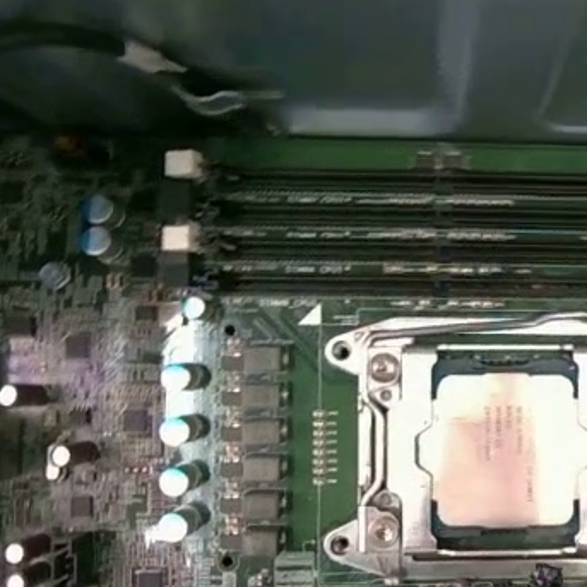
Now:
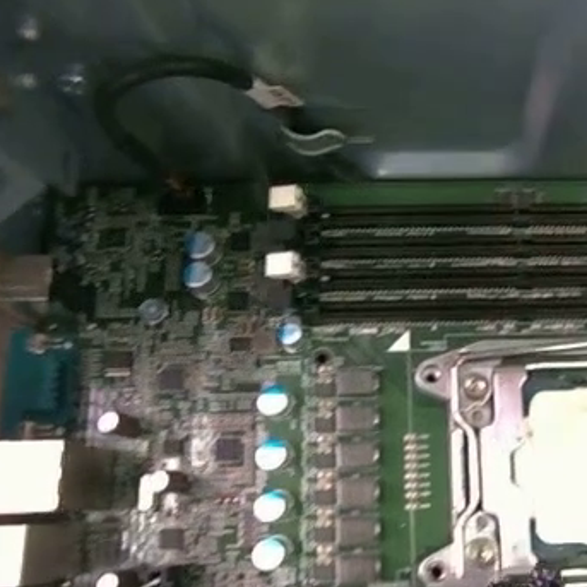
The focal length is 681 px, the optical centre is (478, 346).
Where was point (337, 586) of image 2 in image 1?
[244, 555]
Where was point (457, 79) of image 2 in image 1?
[355, 49]
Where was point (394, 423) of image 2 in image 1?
[303, 398]
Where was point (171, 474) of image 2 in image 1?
[78, 446]
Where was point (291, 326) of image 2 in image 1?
[194, 299]
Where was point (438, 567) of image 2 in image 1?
[343, 540]
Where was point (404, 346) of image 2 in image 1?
[315, 320]
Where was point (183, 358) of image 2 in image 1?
[88, 325]
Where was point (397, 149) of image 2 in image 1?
[312, 104]
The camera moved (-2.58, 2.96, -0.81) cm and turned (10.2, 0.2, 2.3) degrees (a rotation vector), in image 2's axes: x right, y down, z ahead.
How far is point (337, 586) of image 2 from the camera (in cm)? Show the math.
In image 1: (244, 555)
Lens distortion: small
With the camera's turn undone = (244, 555) rotated by (-10.2, -0.2, -2.3) degrees = (235, 708)
Disparity in y = 708 - 586 = 122 px
Pixels from centre = 708 - 346 = 362 px
Depth = (focal length * move down - pixels from centre * move ahead) / disparity = (681 * 2.96 - 362 * (-0.81)) / 122 = (2015.76 - (-293.22)) / 122 = 2308.98 / 122 = 18.9 cm
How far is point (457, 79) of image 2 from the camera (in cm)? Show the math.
In image 1: (355, 49)
Lens distortion: small
With the camera's turn undone = (355, 49) rotated by (-10.2, -0.2, -2.3) degrees = (351, 189)
Disparity in y = 189 - 79 = 110 px
Pixels from centre = 189 - 346 = -157 px
Depth = (focal length * move down - pixels from centre * move ahead) / disparity = (681 * 2.96 - (-157) * (-0.81)) / 110 = (2015.76 - 127.17) / 110 = 1888.59 / 110 = 17.2 cm
